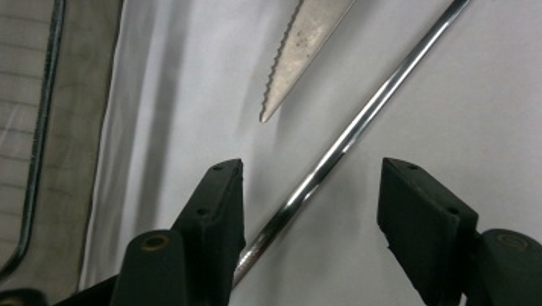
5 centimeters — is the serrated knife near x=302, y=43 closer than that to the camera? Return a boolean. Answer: false
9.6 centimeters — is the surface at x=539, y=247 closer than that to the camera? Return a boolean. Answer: true
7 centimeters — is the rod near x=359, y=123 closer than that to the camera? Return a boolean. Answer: false
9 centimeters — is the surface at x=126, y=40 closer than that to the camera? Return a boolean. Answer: false
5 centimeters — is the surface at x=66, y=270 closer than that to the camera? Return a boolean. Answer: false
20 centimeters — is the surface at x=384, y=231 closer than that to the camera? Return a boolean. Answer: true
